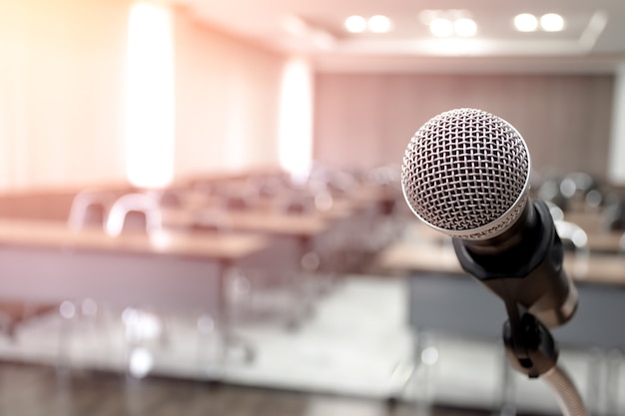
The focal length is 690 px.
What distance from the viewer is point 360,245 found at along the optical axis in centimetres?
895

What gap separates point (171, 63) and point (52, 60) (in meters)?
2.24

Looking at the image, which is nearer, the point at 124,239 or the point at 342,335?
the point at 124,239

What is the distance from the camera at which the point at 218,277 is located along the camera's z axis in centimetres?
413

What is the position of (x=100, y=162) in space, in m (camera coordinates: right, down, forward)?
(-2.11, -0.46, 6.88)

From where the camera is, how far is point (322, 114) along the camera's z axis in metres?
15.4

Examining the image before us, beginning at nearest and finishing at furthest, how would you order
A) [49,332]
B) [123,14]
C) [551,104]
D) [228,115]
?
[49,332] → [123,14] → [228,115] → [551,104]

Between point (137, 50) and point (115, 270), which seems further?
point (137, 50)

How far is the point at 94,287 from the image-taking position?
428 centimetres

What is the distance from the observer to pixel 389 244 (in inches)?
391

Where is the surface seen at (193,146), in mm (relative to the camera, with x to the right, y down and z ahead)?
(-1550, -804, 8992)

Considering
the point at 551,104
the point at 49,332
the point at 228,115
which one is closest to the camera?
the point at 49,332

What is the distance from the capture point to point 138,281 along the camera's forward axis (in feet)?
13.8

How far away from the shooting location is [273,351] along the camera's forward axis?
16.3 ft

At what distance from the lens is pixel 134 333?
16.9 feet

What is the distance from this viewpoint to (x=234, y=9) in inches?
305

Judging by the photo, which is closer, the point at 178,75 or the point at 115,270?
the point at 115,270

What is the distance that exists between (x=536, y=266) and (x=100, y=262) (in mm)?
3889

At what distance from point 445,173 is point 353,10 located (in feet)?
23.3

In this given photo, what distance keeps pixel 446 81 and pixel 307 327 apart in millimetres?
10216

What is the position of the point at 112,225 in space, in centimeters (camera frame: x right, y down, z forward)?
(-174, 16, 602)

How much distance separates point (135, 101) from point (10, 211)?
244 cm

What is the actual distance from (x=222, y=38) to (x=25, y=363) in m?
6.42
